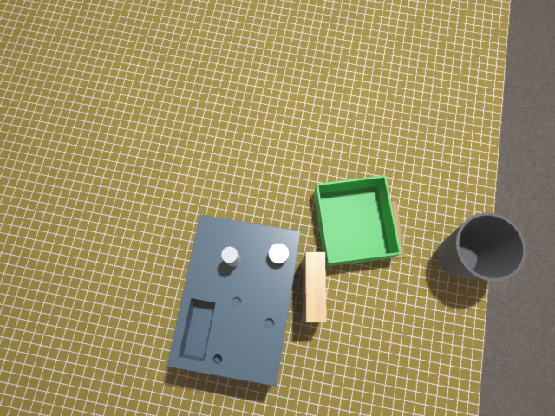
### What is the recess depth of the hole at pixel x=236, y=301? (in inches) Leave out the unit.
0.2

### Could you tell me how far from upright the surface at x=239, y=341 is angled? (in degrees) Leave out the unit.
90

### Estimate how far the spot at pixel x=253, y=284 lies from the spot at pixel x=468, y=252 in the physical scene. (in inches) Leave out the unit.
10.8

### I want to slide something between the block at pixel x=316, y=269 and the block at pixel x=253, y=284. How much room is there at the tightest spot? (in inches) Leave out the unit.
0.3

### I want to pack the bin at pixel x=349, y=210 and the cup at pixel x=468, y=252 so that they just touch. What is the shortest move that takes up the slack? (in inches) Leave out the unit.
2.0

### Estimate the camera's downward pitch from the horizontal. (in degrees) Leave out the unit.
76

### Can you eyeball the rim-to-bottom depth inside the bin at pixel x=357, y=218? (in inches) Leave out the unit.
1.5

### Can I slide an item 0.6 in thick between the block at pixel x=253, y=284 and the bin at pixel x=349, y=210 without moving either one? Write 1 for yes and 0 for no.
1

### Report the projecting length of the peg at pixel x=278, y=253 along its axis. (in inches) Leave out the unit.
0.6

